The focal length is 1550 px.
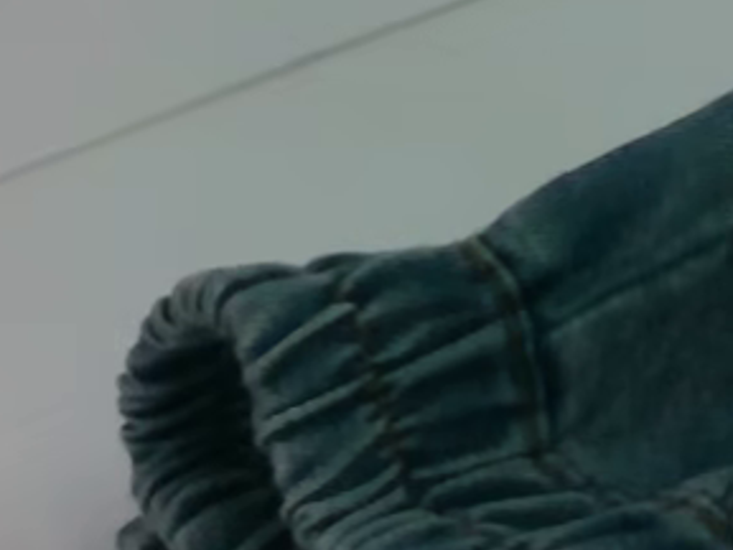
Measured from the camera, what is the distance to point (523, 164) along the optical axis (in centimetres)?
35.8

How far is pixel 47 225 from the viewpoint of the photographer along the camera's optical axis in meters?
0.360

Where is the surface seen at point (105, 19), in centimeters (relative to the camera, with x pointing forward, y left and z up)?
(43.8, 7.4, 7.3)

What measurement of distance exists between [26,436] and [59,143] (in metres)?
0.105

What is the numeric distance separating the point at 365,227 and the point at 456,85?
0.062 meters

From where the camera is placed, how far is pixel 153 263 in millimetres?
344

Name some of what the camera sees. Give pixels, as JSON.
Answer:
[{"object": "gathered waistband", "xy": [431, 546]}]

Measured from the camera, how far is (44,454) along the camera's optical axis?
301mm

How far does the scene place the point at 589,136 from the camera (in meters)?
0.364

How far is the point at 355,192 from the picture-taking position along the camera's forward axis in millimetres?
357

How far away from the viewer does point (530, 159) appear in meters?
0.359

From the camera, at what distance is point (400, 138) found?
14.67 inches

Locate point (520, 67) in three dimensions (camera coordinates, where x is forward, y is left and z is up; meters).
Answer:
(0.392, -0.039, 0.053)
